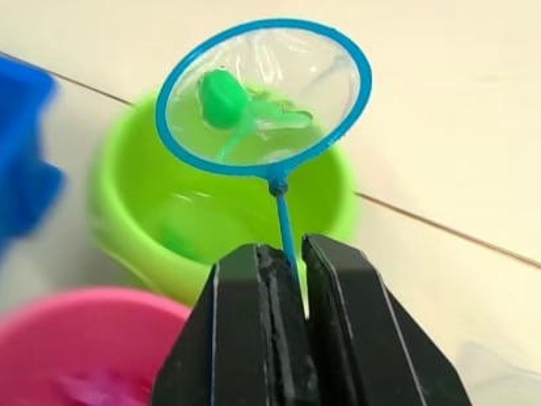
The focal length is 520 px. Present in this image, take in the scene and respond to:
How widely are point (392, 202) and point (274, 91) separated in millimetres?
189

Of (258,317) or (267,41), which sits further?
(267,41)

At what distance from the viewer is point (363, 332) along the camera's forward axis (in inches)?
2.53

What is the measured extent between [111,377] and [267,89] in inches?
5.15

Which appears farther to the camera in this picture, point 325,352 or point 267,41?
point 267,41

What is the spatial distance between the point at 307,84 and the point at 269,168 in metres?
0.039

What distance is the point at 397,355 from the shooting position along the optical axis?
63mm

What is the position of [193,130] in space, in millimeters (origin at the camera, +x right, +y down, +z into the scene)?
(-28, -26, 181)

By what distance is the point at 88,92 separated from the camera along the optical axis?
339 millimetres

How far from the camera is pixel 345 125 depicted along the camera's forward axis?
0.172 metres

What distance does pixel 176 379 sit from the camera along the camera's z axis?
0.062 m

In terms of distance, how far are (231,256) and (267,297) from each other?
14 millimetres

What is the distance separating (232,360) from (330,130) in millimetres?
122

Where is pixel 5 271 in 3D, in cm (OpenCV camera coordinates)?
(-13.5, 3.5, 25.4)

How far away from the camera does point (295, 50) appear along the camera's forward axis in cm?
19.1

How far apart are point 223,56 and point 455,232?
22.4cm

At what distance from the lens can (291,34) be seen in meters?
0.193

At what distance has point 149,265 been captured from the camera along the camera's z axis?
20.1 centimetres

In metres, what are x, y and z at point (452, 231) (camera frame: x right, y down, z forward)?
(0.122, 0.019, 0.351)

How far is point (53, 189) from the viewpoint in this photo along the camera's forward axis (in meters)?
0.277
